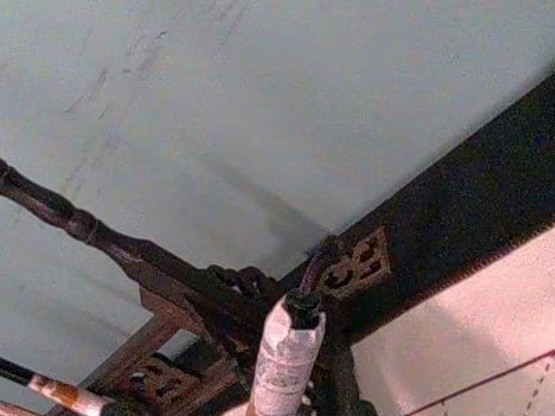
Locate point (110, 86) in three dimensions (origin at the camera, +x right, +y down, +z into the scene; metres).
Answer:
(-0.095, -0.069, 0.308)

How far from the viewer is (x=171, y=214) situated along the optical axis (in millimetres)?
372

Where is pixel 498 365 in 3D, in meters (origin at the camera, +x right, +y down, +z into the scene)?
(0.090, 0.065, 0.233)

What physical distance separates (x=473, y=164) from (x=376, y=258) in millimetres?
73

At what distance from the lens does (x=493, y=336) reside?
0.241m

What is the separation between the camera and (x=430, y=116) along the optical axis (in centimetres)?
32.8

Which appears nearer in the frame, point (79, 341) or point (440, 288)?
point (440, 288)

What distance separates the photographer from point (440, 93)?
1.046 feet

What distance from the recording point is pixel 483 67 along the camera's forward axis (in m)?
0.309

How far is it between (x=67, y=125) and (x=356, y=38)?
173mm

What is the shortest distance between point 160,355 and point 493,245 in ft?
0.568

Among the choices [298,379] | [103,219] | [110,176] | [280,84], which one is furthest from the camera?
[103,219]

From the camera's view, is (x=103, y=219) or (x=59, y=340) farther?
(x=59, y=340)

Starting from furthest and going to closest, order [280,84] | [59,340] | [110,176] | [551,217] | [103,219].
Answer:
1. [59,340]
2. [103,219]
3. [110,176]
4. [280,84]
5. [551,217]

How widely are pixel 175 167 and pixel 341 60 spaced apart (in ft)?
0.390

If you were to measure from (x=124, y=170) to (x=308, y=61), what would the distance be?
0.436ft

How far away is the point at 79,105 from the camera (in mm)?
314

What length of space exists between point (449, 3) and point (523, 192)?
10.0 cm

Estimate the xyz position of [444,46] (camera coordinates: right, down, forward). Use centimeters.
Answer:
(8.5, -8.3, 30.1)

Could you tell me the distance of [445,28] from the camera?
29.6 centimetres

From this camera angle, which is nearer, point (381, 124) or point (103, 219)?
point (381, 124)

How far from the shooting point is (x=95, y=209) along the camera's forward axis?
36.6 centimetres

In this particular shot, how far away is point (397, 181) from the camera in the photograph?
358 mm
